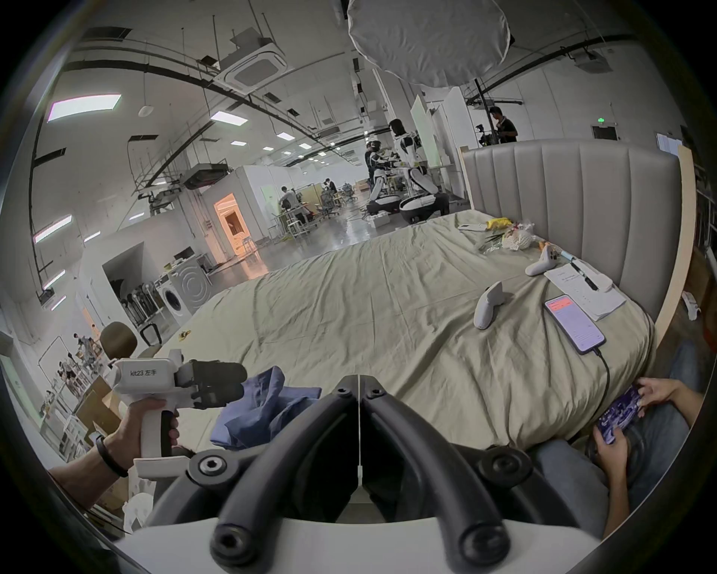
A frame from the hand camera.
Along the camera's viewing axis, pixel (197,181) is 5.201 m out.
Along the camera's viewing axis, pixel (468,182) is 1.013 m out.
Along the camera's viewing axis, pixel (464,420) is 0.246 m out.
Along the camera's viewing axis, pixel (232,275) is 4.635 m out.
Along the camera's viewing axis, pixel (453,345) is 0.382 m out.
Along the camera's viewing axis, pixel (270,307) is 0.826 m out.
